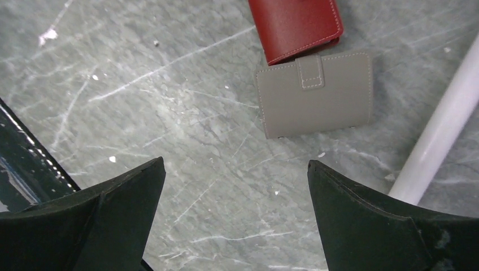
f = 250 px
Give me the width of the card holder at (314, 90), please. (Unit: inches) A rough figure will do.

Around 4 inches across.

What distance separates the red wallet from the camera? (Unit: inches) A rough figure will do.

I'd estimate 9 inches.

